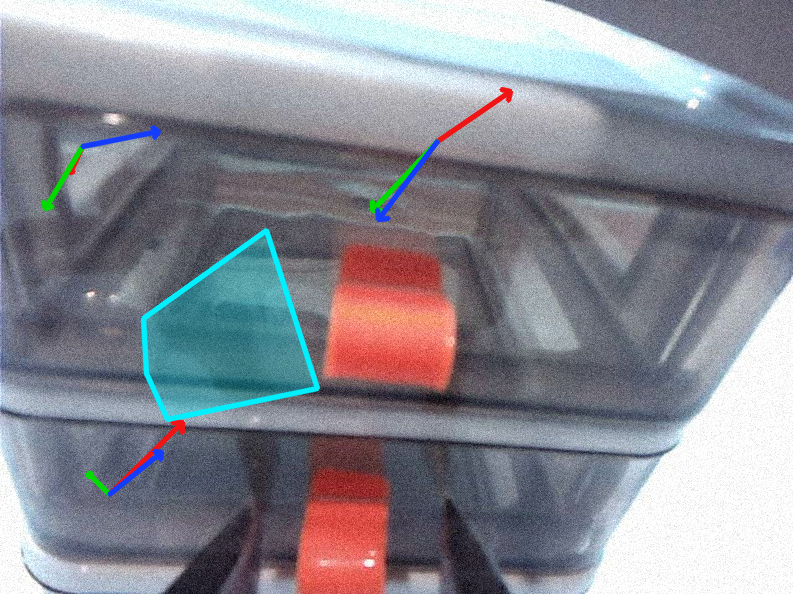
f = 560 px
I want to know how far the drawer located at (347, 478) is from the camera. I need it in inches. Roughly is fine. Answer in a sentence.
The camera is separated from the drawer located at (347, 478) by 4 inches.
